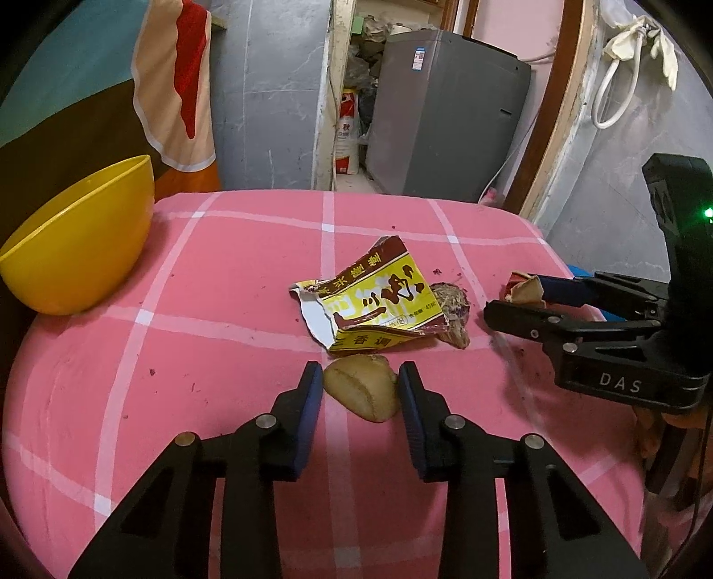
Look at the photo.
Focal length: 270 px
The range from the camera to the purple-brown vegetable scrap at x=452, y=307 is 0.147m.
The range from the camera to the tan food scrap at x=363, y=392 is 0.112m.
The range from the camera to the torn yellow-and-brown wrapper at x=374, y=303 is 0.139m.
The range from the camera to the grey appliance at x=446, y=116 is 0.814m.
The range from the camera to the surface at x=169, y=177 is 0.281m.
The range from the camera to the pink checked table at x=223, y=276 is 0.149m.
